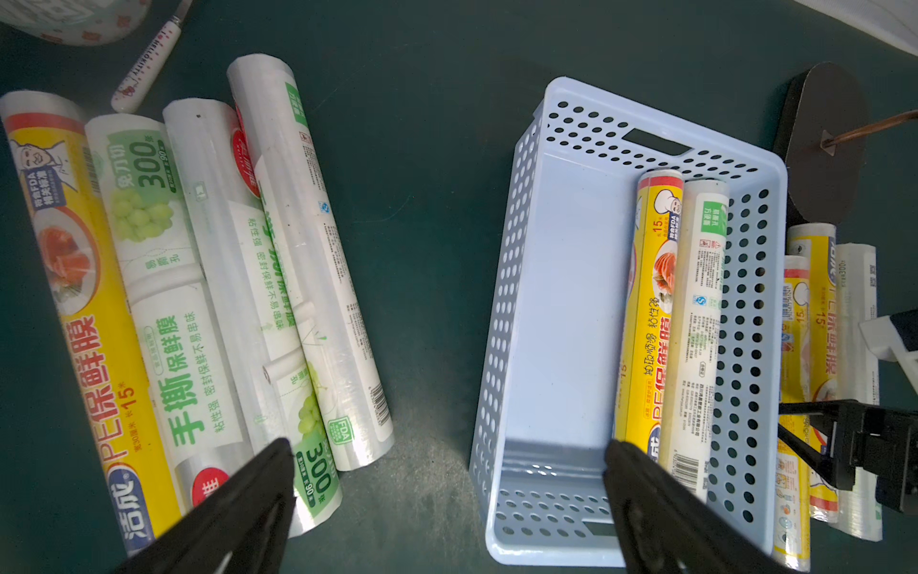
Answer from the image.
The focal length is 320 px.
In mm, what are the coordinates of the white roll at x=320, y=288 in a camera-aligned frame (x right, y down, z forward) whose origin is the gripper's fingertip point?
(-100, -46, 142)
